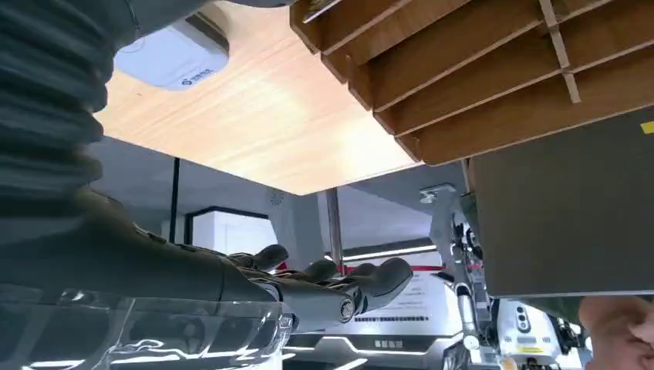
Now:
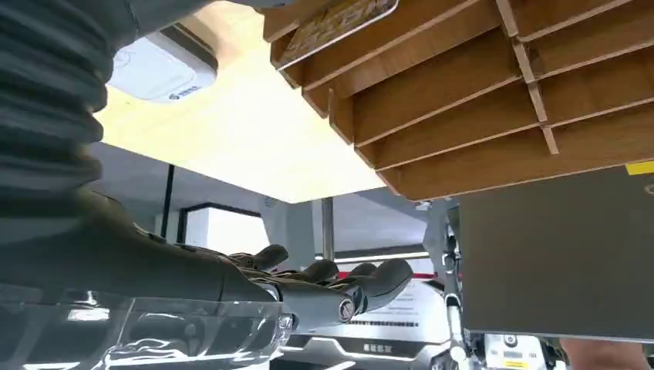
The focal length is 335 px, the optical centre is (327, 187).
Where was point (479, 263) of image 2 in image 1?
[499, 230]
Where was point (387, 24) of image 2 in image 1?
out of view
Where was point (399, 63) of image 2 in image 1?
[417, 21]
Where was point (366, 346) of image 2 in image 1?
[377, 342]
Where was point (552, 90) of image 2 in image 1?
[573, 33]
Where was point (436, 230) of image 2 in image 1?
[443, 221]
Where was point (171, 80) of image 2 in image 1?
[183, 65]
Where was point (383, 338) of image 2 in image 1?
[395, 334]
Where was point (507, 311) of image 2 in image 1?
[530, 274]
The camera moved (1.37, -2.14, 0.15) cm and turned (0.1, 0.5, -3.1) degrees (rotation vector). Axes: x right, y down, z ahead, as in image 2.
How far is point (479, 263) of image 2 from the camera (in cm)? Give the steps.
In image 1: (499, 230)
Lens distortion: small
Without the rotation = (499, 230) rotated by (-0.1, -0.5, 3.1) degrees = (493, 240)
Parallax in y = 240 - 263 = -23 px
Pixels from centre = 240 - 187 = 53 px
Depth = (focal length * move down - pixels from centre * move ahead) / parallax = (335 * (-2.14) - 53 * 0.15) / (-23) = (-716.9 - 7.95) / (-23) = -724.85 / (-23) = 31.5 cm
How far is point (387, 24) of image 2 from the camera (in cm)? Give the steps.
In image 1: out of view, so can't triangulate
Estimated depth ~ 15.9 cm
